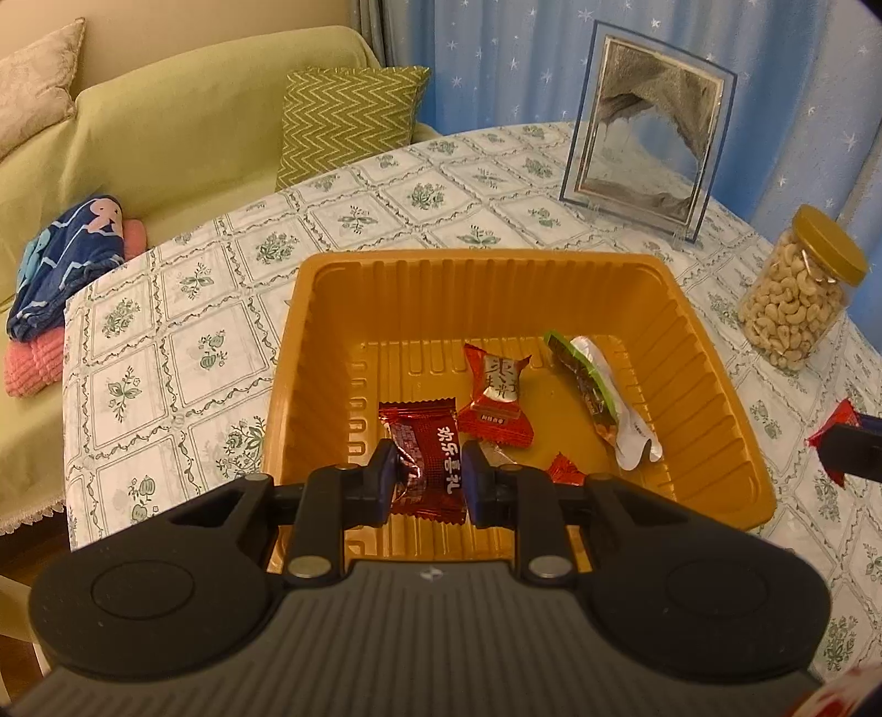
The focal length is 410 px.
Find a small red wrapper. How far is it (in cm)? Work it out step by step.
Pixel: (424, 434)
Edges: (416, 402), (427, 518)
Span in pixels = √((427 − 416)² + (518 − 402)²) = 117 px
Actual span ≈ 4.5 cm
Distance from the camera = focal length × actual span ÷ span in pixels = 410 × 4.5 ÷ 117 = 15.8 cm
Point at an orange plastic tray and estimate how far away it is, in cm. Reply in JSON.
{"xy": [378, 327], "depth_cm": 29.5}
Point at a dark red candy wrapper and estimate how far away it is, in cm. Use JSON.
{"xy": [568, 469], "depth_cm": 23.1}
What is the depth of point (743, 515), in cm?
15.8
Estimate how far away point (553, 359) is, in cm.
29.7
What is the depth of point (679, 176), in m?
0.367
